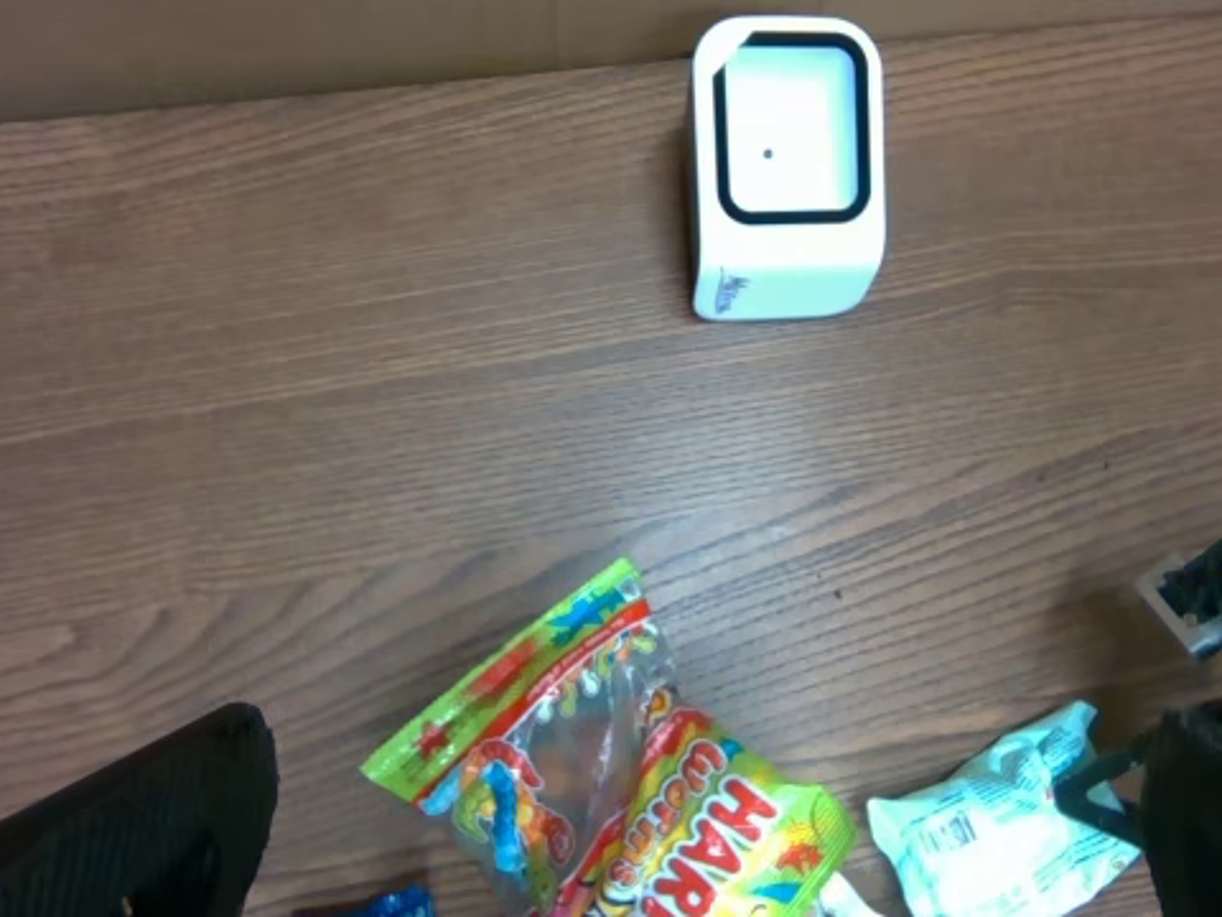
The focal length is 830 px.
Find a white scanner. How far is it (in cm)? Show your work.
Pixel: (785, 164)
Edges: (694, 168), (885, 166)
Size in the image = √((885 - 694)² + (168 - 166)²) = 191 px
Actual size ≈ 8.9 cm
Depth = focal length · actual size / size in the image = 830 · 8.9 / 191 = 38.7 cm
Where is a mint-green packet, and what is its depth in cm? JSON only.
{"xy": [1001, 829], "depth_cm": 36.4}
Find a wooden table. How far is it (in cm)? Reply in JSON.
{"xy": [266, 383], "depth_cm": 39.7}
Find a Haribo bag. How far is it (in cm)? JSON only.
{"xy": [622, 790], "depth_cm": 34.2}
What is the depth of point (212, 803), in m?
0.077
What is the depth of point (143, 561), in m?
0.373
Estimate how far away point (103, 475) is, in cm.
37.9
